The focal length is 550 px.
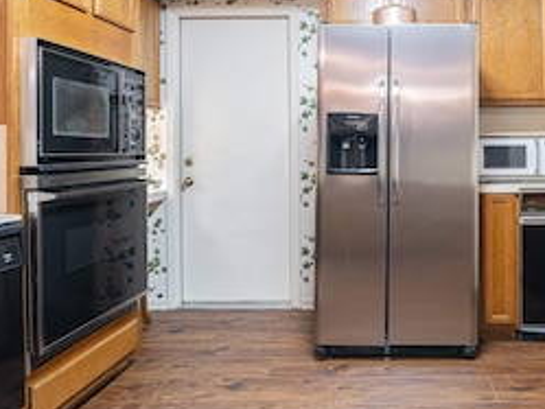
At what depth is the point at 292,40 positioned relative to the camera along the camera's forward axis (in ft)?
12.4

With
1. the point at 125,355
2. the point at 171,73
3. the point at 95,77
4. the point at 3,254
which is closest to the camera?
the point at 3,254

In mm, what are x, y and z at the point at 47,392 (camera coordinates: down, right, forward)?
(665, -769, 2400)

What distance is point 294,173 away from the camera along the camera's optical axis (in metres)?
3.90

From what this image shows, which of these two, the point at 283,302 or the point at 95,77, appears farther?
the point at 283,302

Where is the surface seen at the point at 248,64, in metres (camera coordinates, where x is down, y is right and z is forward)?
(-0.98, -0.13, 3.89)

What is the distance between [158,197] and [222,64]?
38.8 inches

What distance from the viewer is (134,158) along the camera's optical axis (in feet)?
9.39

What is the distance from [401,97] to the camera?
2.80 m

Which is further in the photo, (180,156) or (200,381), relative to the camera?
(180,156)

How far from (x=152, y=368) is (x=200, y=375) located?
10.9 inches

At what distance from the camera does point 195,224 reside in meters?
4.11

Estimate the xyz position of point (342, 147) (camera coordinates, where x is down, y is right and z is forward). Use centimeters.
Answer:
(-31, 39, 292)

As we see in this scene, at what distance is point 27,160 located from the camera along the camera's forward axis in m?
2.23

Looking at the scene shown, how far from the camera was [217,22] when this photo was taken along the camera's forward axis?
154 inches

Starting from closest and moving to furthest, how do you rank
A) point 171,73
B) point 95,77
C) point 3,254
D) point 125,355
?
point 3,254 < point 95,77 < point 125,355 < point 171,73

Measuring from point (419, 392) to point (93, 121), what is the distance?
183 cm

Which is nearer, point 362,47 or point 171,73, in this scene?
point 362,47

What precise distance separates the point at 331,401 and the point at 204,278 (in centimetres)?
179

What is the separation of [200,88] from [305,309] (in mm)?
1683

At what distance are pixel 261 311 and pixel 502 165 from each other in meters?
1.89

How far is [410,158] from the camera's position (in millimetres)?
2827

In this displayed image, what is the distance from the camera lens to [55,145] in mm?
2317
